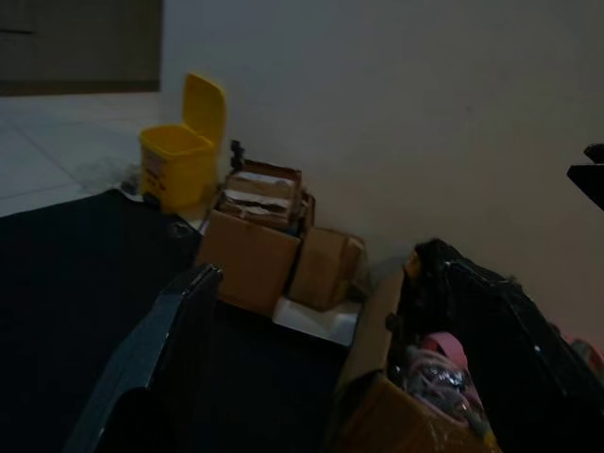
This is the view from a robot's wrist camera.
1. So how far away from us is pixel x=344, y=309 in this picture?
Around 1.039 m.
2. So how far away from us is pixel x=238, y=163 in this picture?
Around 1.104 m.
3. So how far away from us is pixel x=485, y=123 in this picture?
Around 0.889 m.
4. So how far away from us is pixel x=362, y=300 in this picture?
Around 1.111 m.
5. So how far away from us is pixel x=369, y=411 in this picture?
Around 0.699 m.
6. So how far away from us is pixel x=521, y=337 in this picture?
Around 0.077 m.
